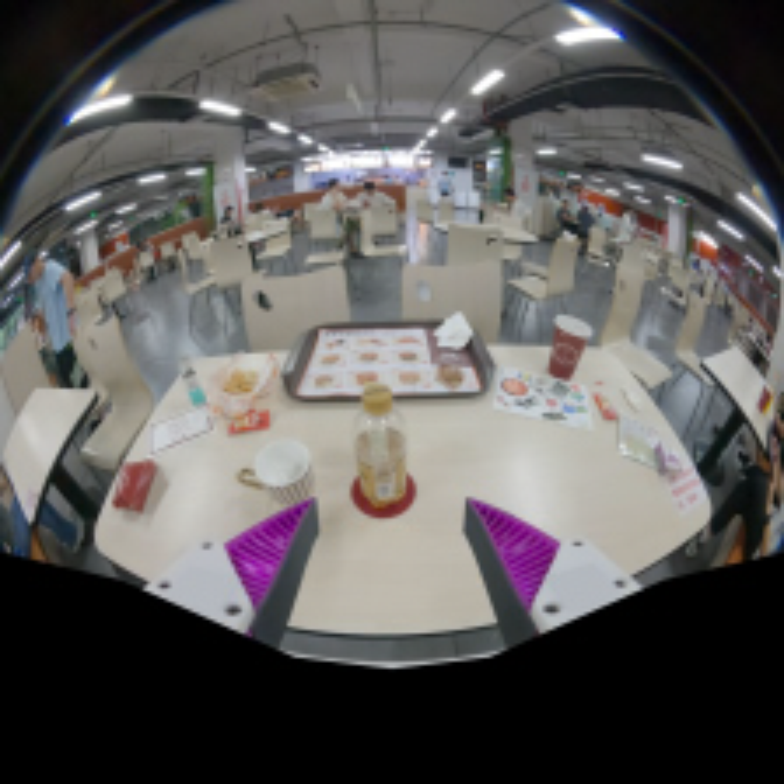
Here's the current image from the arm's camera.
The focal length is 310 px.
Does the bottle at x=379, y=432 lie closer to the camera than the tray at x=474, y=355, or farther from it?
closer
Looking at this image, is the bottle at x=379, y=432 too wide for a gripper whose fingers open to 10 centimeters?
no
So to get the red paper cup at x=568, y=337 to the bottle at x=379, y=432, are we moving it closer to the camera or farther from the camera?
closer
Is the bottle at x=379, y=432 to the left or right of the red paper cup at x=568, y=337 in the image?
left
